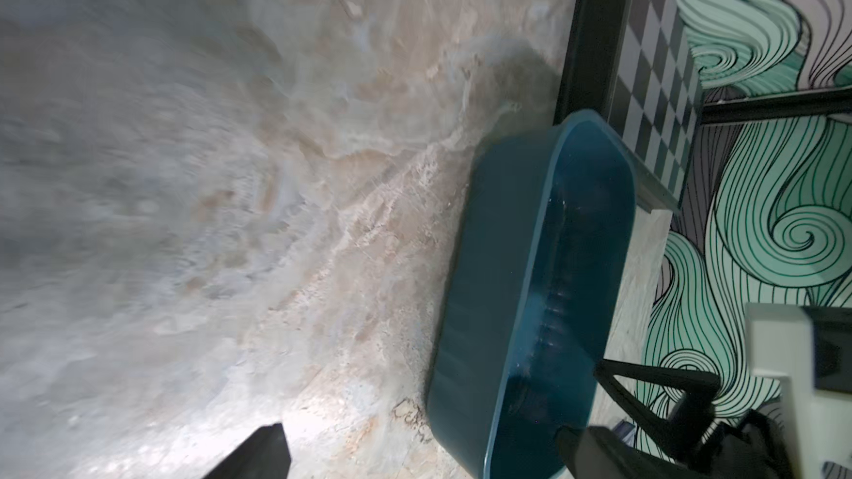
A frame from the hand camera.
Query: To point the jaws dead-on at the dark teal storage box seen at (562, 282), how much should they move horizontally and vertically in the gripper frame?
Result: 12.6 cm to the right, then 7.6 cm down
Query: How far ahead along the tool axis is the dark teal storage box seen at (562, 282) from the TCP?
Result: 20.7 cm
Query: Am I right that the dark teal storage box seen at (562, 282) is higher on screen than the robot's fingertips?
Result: yes
